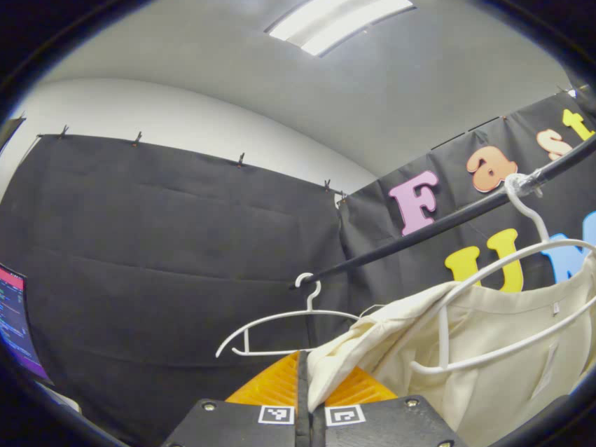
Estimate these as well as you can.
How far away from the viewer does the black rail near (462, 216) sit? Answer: About 22.8 centimetres
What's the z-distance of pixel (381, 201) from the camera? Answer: About 125.5 centimetres
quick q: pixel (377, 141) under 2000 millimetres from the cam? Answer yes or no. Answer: No
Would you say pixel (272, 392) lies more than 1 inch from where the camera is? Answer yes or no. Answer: Yes
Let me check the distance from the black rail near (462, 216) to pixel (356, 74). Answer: About 257.8 centimetres
